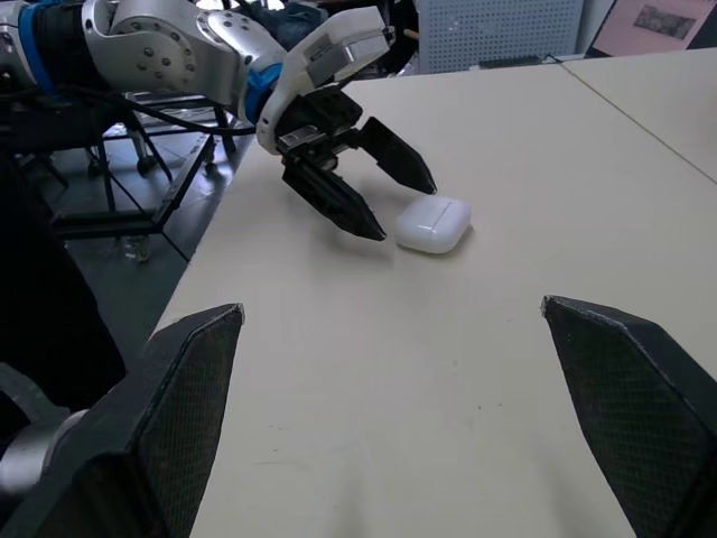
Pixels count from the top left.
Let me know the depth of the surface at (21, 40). Around 11.4 inches.
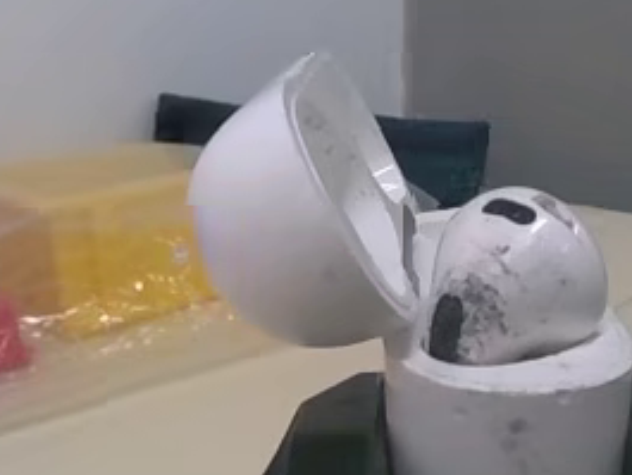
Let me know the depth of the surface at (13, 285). Around 19.2 inches.
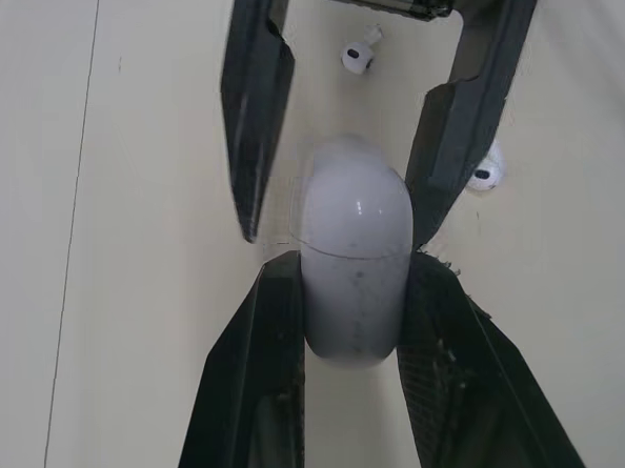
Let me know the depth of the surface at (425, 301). Around 2.7 inches.
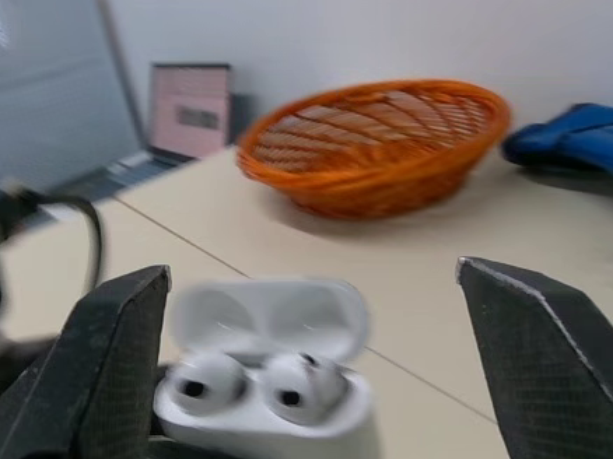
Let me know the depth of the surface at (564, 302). Around 3.1 inches.
